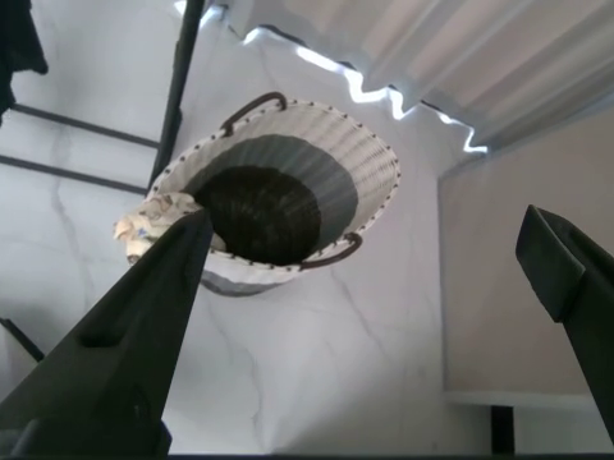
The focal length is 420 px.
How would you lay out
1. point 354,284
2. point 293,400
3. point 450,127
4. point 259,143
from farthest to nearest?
point 450,127
point 354,284
point 293,400
point 259,143

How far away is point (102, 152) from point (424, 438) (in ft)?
3.987

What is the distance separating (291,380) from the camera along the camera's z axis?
1.115m

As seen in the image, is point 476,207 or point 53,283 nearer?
point 53,283

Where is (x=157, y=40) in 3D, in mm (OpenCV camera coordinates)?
(-439, -562, 1248)

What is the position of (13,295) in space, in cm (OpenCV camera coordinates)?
(-63.6, 14.3, 93.2)

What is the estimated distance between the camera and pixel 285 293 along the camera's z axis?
1177 mm

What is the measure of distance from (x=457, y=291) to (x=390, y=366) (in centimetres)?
33.4

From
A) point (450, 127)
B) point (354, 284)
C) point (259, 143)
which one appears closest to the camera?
point (259, 143)

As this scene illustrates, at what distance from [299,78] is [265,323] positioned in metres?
0.833

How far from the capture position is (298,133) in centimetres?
94.4

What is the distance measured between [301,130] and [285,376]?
642 mm

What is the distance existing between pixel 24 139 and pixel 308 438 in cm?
103.1

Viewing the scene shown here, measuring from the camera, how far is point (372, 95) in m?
1.533

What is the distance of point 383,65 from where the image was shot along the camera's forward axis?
4.610 ft

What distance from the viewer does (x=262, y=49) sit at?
4.566 ft

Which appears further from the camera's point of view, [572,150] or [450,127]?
[450,127]

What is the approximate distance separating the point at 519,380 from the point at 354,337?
466 mm

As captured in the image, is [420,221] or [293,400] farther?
[420,221]

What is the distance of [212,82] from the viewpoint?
128.7cm

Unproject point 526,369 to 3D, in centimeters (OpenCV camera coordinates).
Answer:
(59.1, 37.8, 107.2)

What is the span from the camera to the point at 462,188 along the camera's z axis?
1.440 meters

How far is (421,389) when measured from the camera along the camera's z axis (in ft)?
4.152
